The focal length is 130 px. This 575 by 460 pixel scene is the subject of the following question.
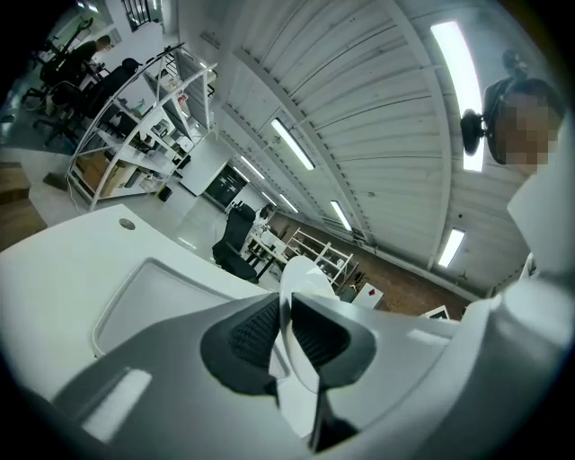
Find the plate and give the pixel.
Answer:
(305, 278)

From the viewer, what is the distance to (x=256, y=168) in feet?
12.736

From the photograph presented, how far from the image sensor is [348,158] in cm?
185.9

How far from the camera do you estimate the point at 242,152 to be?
3.781m

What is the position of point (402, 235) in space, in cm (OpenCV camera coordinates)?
(239.5, 15.7, 230.2)

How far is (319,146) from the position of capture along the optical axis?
1905 millimetres

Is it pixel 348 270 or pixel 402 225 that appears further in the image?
pixel 348 270

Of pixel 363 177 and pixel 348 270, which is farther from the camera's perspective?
pixel 348 270

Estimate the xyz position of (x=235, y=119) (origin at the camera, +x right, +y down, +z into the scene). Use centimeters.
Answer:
(-118.7, -258.5, 258.1)

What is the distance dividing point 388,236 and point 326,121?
2.738 metres

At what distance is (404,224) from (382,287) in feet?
5.417

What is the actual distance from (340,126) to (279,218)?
333.9cm

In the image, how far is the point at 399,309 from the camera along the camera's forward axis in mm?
2199

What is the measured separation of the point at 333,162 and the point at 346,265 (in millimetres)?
2532

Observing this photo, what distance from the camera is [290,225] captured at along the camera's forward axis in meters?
4.353

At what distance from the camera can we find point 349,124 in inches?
52.92

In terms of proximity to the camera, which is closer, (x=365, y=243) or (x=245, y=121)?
(x=245, y=121)

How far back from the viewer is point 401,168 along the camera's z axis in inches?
52.06
